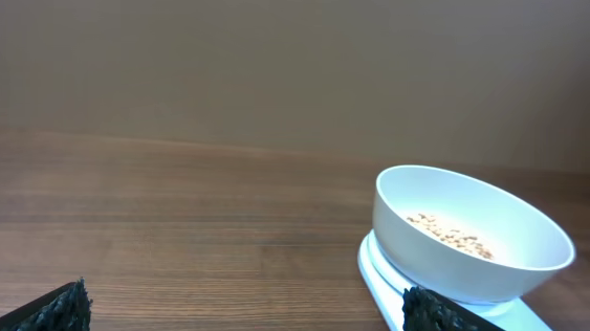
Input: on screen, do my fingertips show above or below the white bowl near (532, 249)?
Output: below
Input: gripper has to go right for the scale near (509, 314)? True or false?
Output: true
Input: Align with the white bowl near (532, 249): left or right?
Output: right
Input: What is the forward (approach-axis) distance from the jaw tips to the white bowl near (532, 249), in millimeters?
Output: 192 mm
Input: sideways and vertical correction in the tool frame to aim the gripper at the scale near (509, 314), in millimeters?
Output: 239 mm to the right, then 177 mm down
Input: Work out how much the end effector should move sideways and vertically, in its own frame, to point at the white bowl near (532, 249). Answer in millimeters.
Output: 267 mm to the right, then 128 mm down
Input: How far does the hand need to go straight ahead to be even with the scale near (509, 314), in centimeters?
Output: 15.9 cm
